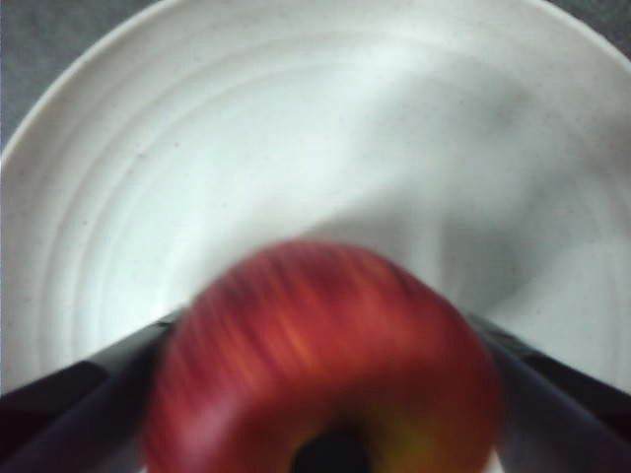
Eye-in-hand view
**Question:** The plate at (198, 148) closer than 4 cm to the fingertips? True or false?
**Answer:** False

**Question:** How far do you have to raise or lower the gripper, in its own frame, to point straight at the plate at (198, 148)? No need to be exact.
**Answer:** 2 in up.

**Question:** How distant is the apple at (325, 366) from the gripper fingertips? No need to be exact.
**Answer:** 2 in.

